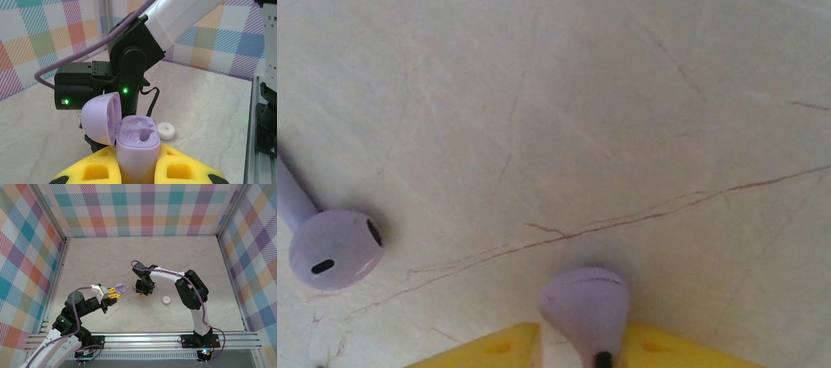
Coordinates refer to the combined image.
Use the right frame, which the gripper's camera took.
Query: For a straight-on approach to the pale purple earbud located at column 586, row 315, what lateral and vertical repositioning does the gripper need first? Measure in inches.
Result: The offset is 0.1 inches right and 0.6 inches up.
